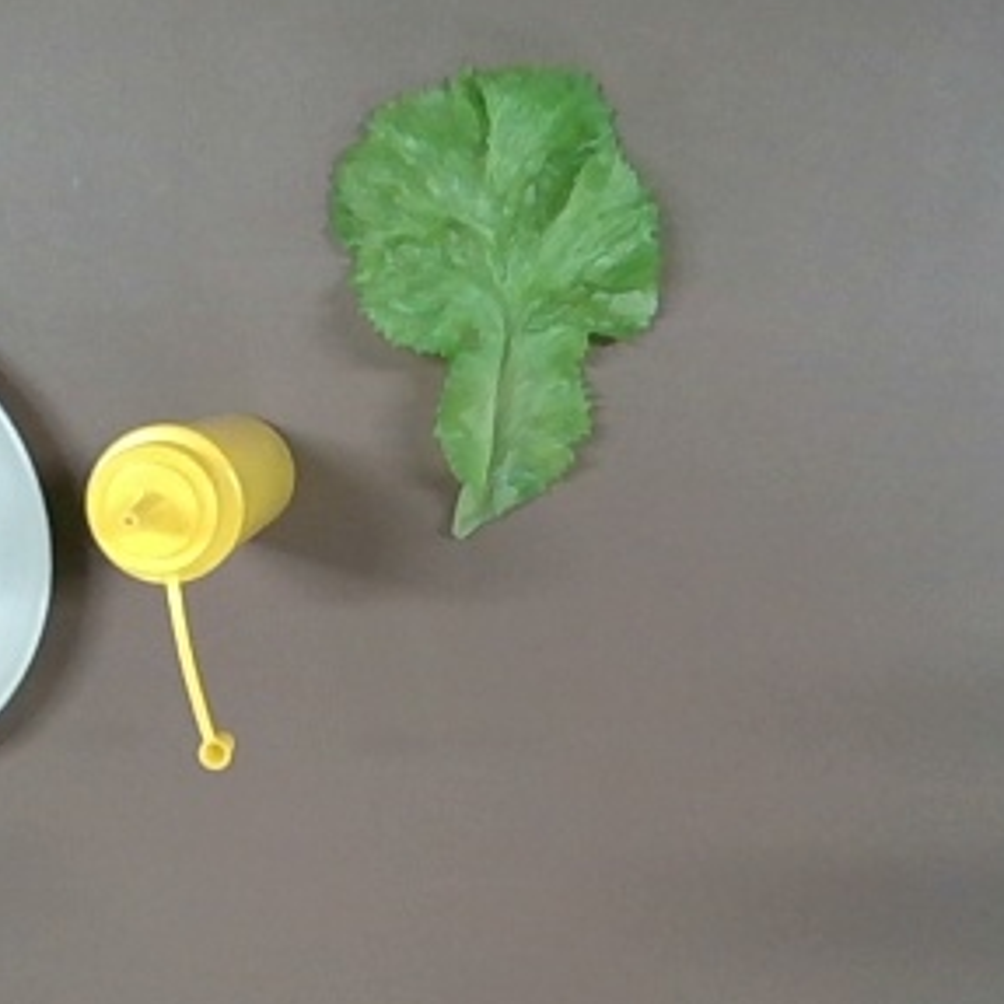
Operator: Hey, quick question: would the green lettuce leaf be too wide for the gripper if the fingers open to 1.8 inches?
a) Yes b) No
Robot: a
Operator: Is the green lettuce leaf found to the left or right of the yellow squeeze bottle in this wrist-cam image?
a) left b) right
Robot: b
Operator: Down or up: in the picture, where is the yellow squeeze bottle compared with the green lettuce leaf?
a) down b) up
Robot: a
